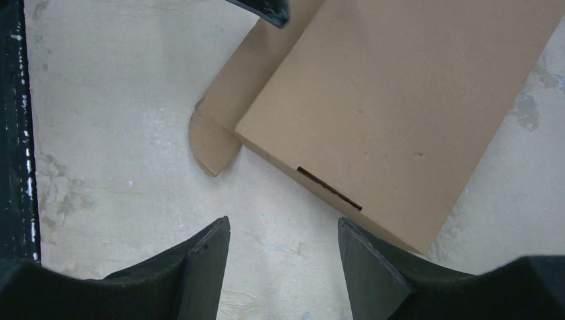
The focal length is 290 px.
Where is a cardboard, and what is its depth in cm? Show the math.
Position in the image: (373, 117)
Edge pixels: (306, 23), (494, 132)
Size in pixels = sqrt((494 - 306)^2 + (132 - 23)^2) = 217 px
Real size: about 18.1 cm
Depth = focal length * real size / size in pixels = 290 * 18.1 / 217 = 24.2 cm
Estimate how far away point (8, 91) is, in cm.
30.6
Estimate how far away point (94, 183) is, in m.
0.29
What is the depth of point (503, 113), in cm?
23.7
